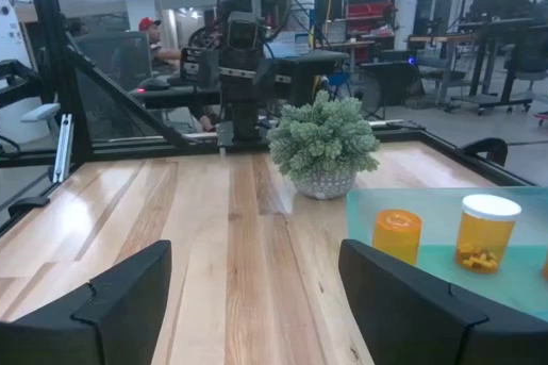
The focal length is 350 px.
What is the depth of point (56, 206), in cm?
56.9
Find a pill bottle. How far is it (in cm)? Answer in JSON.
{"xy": [491, 214], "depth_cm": 31.8}
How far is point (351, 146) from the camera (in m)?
0.455
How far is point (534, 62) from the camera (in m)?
3.185
